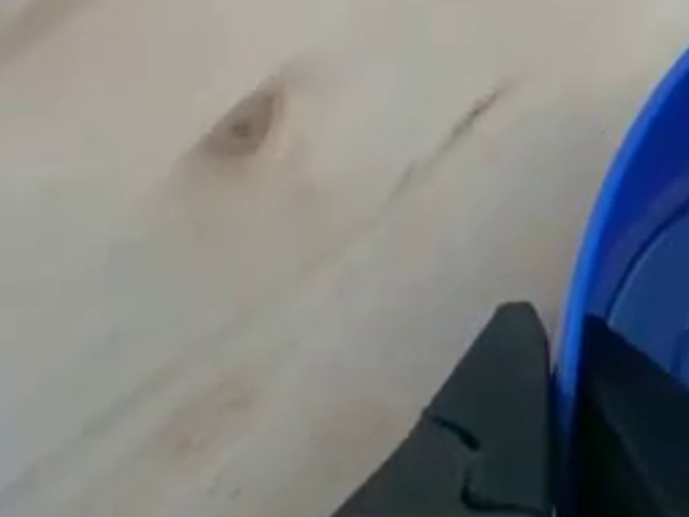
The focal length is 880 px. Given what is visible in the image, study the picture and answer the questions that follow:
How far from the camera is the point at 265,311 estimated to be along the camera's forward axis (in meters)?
0.151

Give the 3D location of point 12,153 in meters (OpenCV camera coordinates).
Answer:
(-0.053, -0.017, 0.153)

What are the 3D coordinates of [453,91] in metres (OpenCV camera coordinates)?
(0.020, -0.031, 0.161)

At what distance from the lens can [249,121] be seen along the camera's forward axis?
0.157 metres

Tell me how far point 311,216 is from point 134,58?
0.135 feet

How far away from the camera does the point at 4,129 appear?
0.503ft

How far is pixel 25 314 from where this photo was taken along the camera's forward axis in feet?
0.486

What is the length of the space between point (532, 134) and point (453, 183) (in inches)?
0.72

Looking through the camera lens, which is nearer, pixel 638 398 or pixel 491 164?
pixel 638 398

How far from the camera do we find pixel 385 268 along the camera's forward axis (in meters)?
0.154

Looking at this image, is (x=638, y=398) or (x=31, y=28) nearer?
(x=638, y=398)

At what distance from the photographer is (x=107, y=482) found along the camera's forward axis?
144mm

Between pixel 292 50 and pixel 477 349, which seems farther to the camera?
pixel 292 50

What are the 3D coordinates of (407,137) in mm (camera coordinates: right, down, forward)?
(12, -22, 158)

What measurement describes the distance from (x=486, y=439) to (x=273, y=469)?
0.260ft

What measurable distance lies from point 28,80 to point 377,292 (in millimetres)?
68

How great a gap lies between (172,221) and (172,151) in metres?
0.012

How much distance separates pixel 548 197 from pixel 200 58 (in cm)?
6.7

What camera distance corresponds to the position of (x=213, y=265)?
15.2cm

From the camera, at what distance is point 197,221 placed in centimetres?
15.3

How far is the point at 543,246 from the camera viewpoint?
15.6cm
